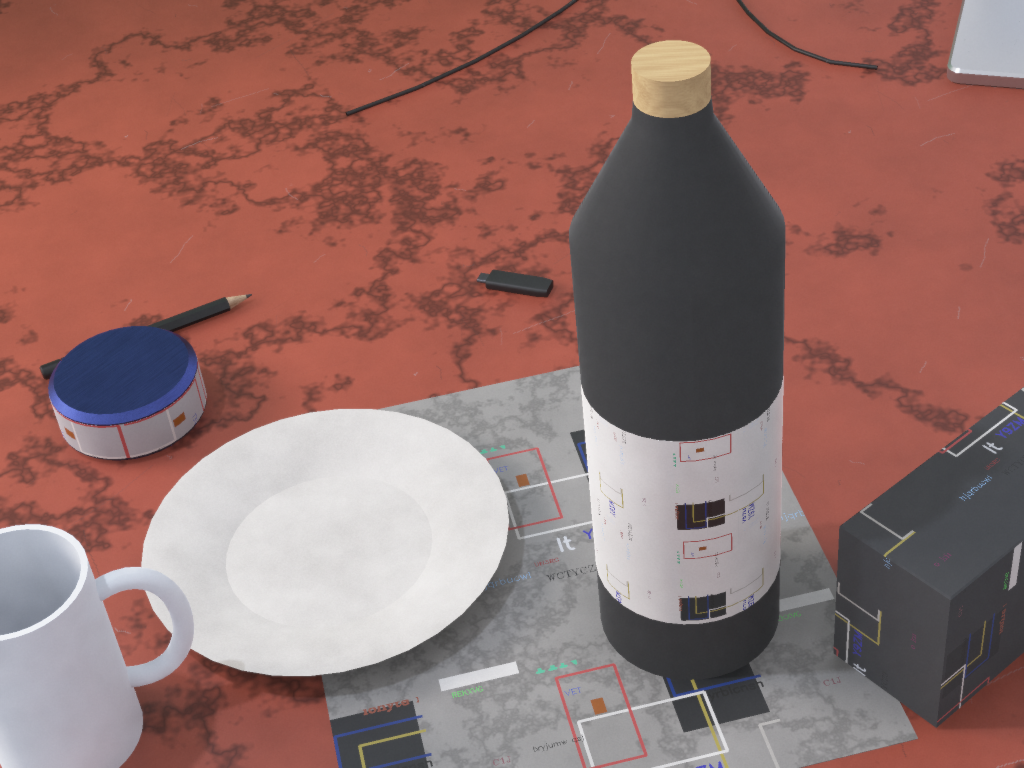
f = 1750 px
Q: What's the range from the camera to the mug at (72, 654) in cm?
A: 76.9
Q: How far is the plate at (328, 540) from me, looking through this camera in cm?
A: 91.9
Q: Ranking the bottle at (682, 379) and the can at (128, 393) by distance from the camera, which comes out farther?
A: can
